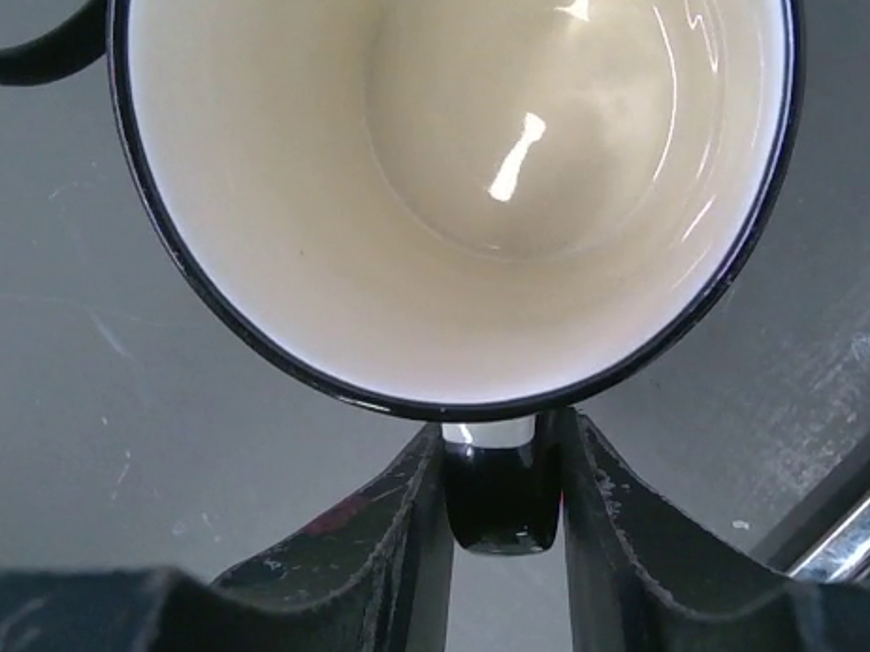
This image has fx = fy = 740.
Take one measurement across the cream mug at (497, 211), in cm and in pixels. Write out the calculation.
Real size ≈ 8.3 cm
Edge pixels: (149, 211), (767, 211)
Apparent size = 767 − 149 = 618 px
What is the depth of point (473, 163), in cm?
13.8
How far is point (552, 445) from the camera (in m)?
0.128
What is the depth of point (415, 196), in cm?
13.5
